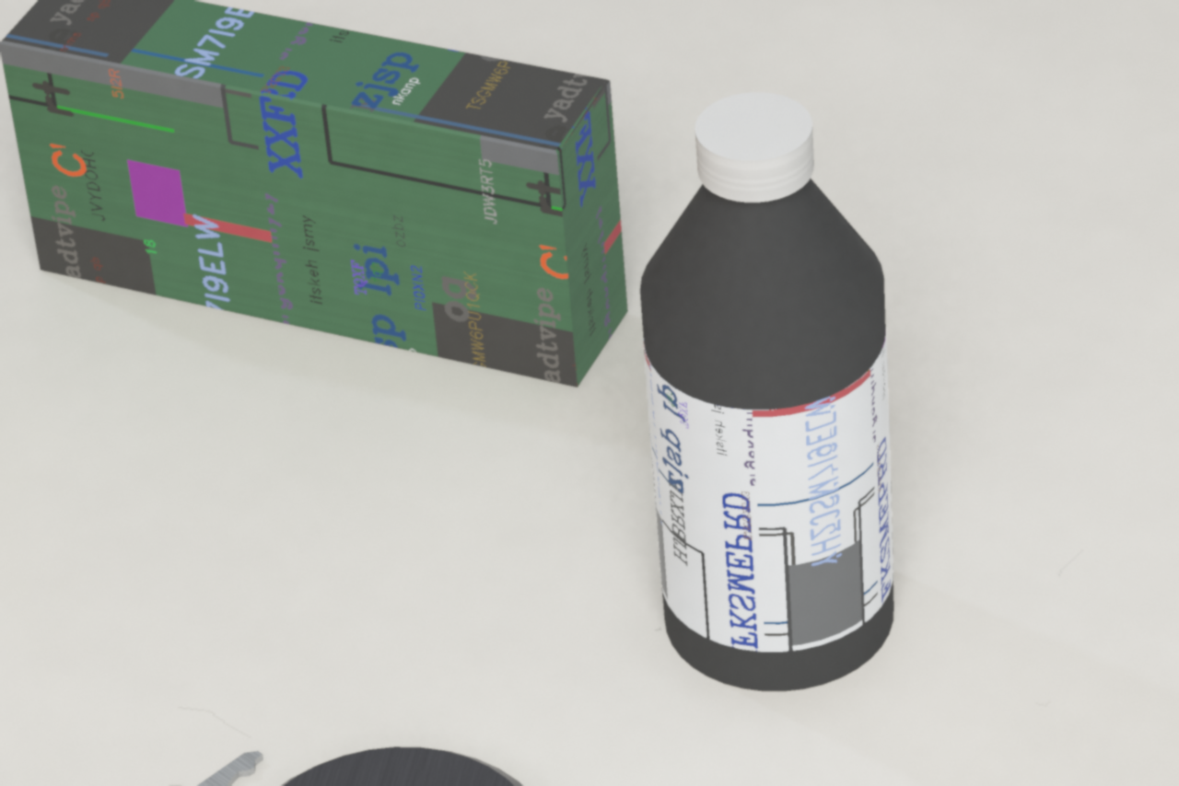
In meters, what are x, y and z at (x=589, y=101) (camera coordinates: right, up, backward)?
(0.000, 0.084, -1.266)

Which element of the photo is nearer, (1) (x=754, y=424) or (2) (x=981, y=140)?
(1) (x=754, y=424)

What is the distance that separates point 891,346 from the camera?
1.31 meters

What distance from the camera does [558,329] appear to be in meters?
1.29

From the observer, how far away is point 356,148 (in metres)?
1.28

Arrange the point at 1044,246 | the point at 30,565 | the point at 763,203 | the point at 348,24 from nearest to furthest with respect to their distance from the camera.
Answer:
the point at 763,203 → the point at 30,565 → the point at 1044,246 → the point at 348,24

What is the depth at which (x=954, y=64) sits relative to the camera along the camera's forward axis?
1.42 metres

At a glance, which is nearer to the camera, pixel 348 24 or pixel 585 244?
pixel 585 244

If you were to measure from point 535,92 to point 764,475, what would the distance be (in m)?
0.18

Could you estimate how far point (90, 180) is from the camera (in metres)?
1.33

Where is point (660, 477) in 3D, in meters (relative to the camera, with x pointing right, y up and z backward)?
(0.019, -0.023, -1.172)

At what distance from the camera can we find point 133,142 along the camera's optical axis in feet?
4.31

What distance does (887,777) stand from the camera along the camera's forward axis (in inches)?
45.89

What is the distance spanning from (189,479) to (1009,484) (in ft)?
0.79

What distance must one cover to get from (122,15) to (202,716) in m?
0.24

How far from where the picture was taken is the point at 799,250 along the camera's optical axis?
111.9cm

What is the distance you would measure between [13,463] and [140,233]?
0.09 metres

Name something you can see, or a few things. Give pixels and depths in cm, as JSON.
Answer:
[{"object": "box", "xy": [323, 179], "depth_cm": 129.1}]
